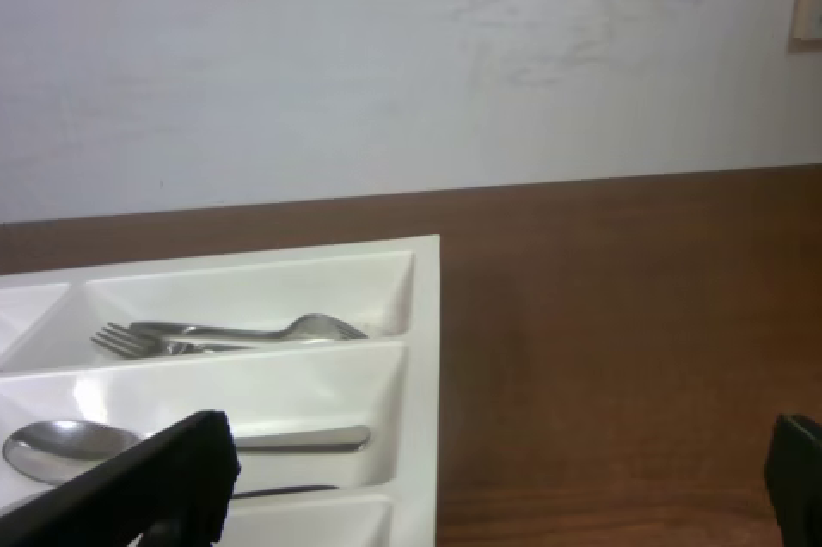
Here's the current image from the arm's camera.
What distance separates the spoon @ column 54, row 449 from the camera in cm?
30.5
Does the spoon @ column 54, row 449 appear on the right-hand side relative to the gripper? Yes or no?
No
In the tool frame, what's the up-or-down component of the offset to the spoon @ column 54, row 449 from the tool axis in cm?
16.3 down
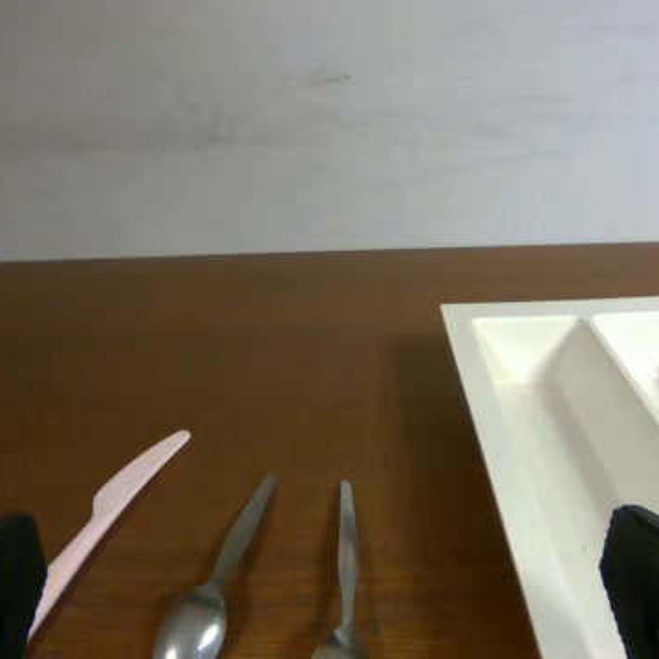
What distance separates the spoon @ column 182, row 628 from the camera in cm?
25.8
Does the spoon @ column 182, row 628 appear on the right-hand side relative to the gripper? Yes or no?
No
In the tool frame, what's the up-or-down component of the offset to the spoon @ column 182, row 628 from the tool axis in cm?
15.8 down
